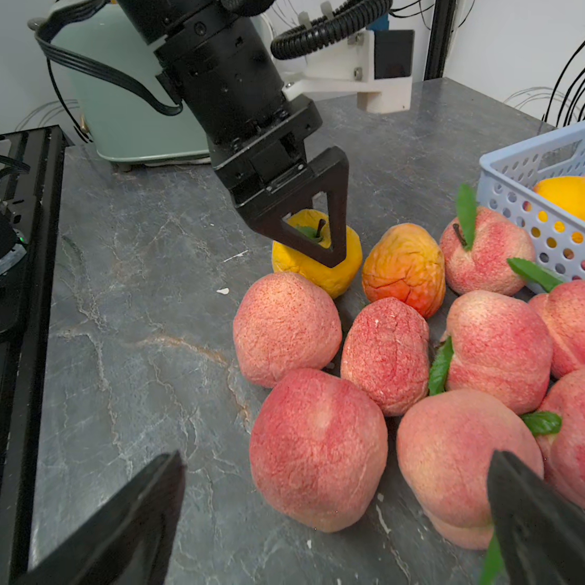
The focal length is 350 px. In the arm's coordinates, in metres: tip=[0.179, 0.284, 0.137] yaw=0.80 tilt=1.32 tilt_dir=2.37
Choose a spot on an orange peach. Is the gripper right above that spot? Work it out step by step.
Orange peach: at (319, 432)
Where the gripper would land: (339, 580)
Error right in the image ≈ -0.009 m
Error up in the image ≈ 0.038 m
Image right, in the arm's axes = (cos(yaw), sin(yaw)) = (cos(0.80), sin(0.80)) = (0.697, 0.717)
Image up, in the arm's axes = (-sin(yaw), cos(yaw)) = (-0.717, 0.697)
Move = error right * image right + error up * image up = -0.009 * (0.697, 0.717) + 0.038 * (-0.717, 0.697) = (-0.034, 0.020) m
Target = tip + move = (0.179, 0.284) + (-0.034, 0.020) = (0.145, 0.304) m
Distance to move = sqrt((-0.034)^2 + 0.020^2) = 0.039 m
Lined up (within 0.02 m)? 0.039 >= 0.02, so no
